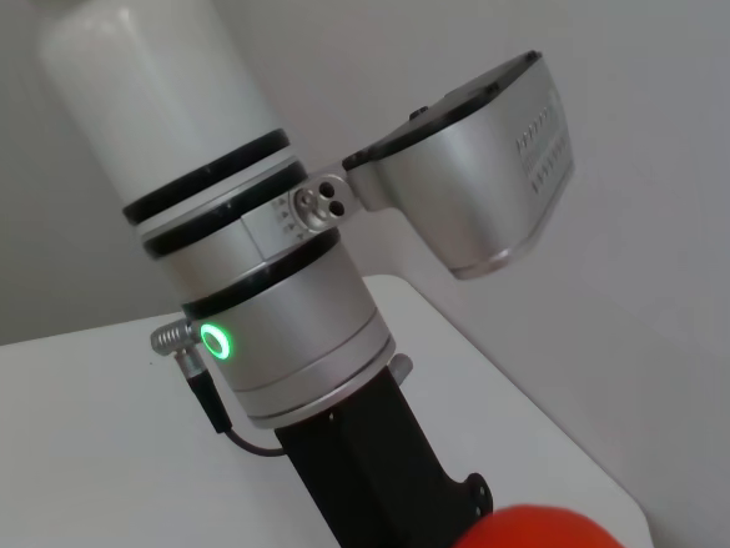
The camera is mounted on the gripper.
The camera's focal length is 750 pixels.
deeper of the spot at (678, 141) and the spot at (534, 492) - the spot at (534, 492)
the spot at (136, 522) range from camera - 19.7 inches
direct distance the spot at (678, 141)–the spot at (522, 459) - 10.7 inches
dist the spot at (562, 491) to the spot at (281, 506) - 8.3 inches
